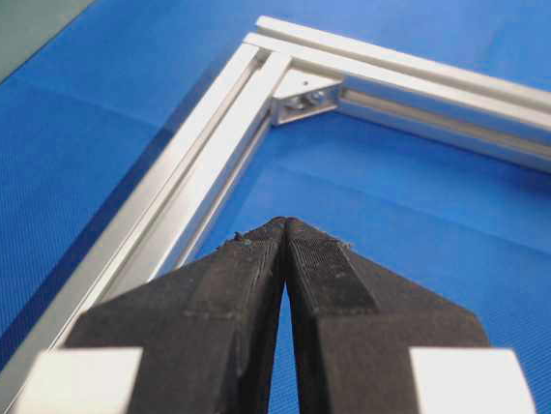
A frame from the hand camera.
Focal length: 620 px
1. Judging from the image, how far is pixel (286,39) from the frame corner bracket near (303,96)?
It comes to 4.0 cm.
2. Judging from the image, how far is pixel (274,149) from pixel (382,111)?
It comes to 6.3 cm.
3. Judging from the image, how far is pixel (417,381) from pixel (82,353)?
It comes to 3.8 cm.
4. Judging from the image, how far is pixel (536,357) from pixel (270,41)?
It comes to 20.8 cm.
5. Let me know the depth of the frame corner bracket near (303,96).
Roughly 32.5 cm from the viewpoint.
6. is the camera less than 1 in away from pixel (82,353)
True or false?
False.
